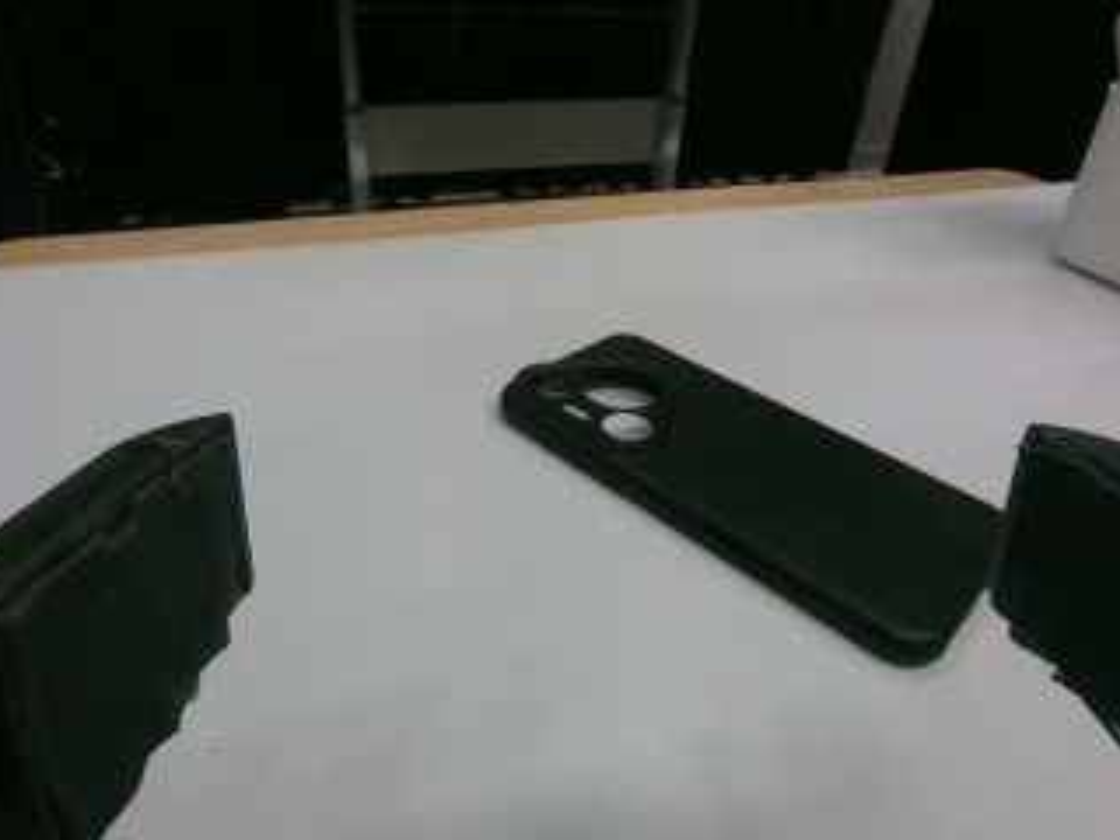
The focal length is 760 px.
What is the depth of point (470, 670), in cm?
18.9
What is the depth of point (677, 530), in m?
0.23
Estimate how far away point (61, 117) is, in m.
1.68
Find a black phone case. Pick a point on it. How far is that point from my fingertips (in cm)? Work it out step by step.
Where the fingertips would meet: at (614, 471), depth ≈ 11.4 cm
Black phone case: at (834, 523), depth ≈ 22.7 cm
Forward = object depth - fingertip depth = 22.7 - 11.4 = 11.3 cm
Right of the fingertips ≈ 7.6 cm
Down from the fingertips ≈ 2.3 cm
Total distance = √(forward² + right² + down²) = √(11.3² + 7.6² + 2.3²) = 13.8 cm
